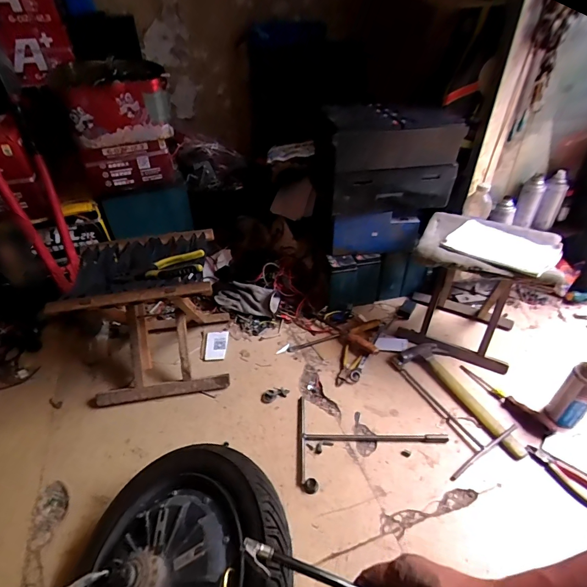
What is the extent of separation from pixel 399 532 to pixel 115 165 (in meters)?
1.013

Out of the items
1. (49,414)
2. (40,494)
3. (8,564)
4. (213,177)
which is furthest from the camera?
(213,177)

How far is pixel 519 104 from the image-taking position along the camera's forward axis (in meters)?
1.005

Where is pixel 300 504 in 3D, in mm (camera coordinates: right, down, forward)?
(13, 391, 687)

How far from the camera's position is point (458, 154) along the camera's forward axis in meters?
1.058

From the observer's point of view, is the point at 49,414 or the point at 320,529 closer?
the point at 320,529

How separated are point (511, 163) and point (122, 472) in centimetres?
131.2

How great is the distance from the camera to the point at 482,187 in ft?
3.347

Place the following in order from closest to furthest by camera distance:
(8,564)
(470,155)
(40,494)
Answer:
(8,564) < (40,494) < (470,155)

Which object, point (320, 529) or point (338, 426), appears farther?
point (338, 426)

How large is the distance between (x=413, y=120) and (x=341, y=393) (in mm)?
665

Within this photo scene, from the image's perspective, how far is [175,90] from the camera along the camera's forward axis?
52.68 inches

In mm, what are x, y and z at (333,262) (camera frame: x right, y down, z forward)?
(109, -84, 1006)

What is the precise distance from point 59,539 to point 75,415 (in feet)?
0.846

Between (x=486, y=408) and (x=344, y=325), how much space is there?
15.52 inches

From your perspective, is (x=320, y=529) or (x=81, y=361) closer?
(x=320, y=529)

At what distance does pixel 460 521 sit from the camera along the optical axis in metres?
0.669

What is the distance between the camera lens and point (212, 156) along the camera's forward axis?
123.1 cm

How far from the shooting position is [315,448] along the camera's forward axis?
0.767 meters

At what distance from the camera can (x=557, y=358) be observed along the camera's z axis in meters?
0.994

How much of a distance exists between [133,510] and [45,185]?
2.543ft

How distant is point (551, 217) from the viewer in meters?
1.185

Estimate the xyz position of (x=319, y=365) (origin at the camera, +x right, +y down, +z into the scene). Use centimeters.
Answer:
(6.5, 18.3, 94.7)
